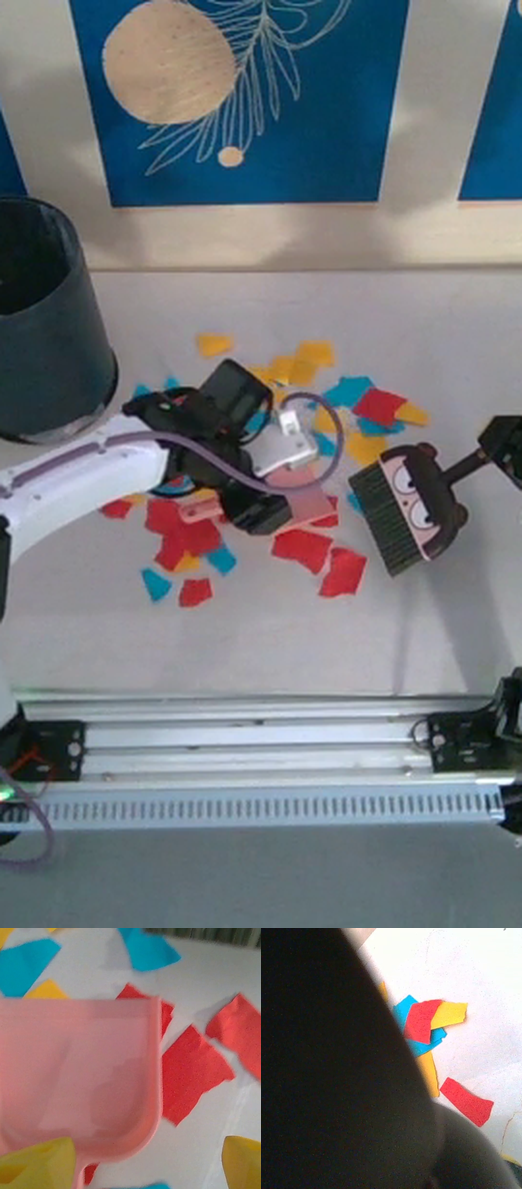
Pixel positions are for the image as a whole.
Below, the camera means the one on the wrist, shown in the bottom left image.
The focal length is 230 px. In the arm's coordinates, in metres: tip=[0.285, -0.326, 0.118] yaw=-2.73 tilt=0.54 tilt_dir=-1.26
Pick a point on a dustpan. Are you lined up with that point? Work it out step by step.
Dustpan: pixel (68, 1075)
Spot straight below the gripper: (141, 1116)
Offset right in the image ≈ -0.060 m
Offset up in the image ≈ 0.034 m
Image right, in the arm's axes = (cos(yaw), sin(yaw)) = (cos(-2.73), sin(-2.73)) = (-0.916, -0.400)
Image up, in the arm's axes = (-sin(yaw), cos(yaw)) = (0.400, -0.916)
Move = offset right × image right + offset up × image up = -0.060 × (-0.916, -0.400) + 0.034 × (0.400, -0.916) = (0.069, -0.007) m
Goal = tip + move = (0.285, -0.326) + (0.069, -0.007) = (0.354, -0.333) m
Distance to move = √(0.069² + (-0.007)²) = 0.069 m
Lined up (within 0.02 m)? 0.069 ≥ 0.02, so no
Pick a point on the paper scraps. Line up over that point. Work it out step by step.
Paper scraps: pixel (191, 1072)
Spot straight below the gripper: (141, 1116)
Offset right in the image ≈ 0.043 m
Offset up in the image ≈ 0.035 m
Image right, in the arm's axes = (cos(yaw), sin(yaw)) = (cos(-2.73), sin(-2.73)) = (-0.916, -0.400)
Image up, in the arm's axes = (-sin(yaw), cos(yaw)) = (0.400, -0.916)
Move = offset right × image right + offset up × image up = 0.043 × (-0.916, -0.400) + 0.035 × (0.400, -0.916) = (-0.025, -0.049) m
Goal = tip + move = (0.285, -0.326) + (-0.025, -0.049) = (0.260, -0.375) m
Distance to move = √((-0.025)² + (-0.049)²) = 0.055 m
Lined up before the move (within 0.02 m)? 0.055 ≥ 0.02, so no
